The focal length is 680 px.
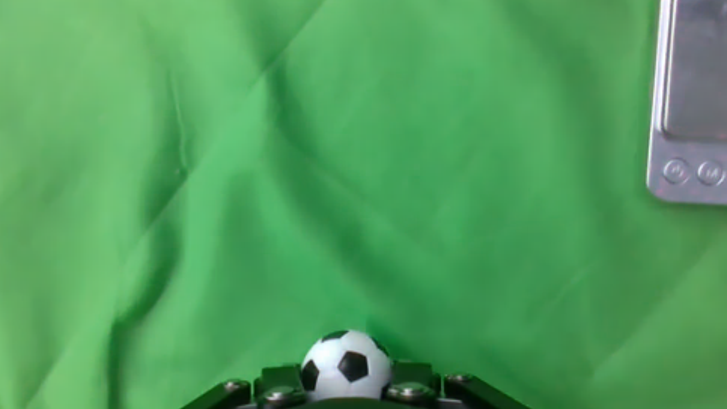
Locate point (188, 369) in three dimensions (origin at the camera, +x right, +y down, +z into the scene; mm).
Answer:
(-74, 70, 289)

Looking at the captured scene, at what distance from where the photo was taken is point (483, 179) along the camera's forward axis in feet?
0.898

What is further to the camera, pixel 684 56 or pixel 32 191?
pixel 32 191

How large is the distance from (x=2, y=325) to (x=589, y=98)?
0.858 ft

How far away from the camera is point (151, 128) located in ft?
0.920

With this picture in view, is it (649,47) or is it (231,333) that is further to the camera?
(231,333)

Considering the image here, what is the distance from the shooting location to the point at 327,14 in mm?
271

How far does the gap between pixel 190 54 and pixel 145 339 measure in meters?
0.121

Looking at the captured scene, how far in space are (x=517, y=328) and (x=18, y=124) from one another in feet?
0.732

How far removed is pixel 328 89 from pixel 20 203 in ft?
0.456

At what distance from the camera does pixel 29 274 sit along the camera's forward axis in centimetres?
28.9

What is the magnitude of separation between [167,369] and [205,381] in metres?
0.017

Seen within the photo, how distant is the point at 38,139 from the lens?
11.17 inches

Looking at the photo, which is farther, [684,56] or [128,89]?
[128,89]

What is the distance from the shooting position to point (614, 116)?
0.879 feet

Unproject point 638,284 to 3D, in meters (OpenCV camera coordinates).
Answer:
(0.110, 0.032, 0.274)

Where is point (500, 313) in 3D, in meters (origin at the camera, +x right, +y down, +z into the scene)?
(0.056, 0.044, 0.279)

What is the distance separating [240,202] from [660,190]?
0.543 ft

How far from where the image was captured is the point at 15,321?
29.2cm

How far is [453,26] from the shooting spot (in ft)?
0.879

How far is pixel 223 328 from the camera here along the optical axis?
0.287 m
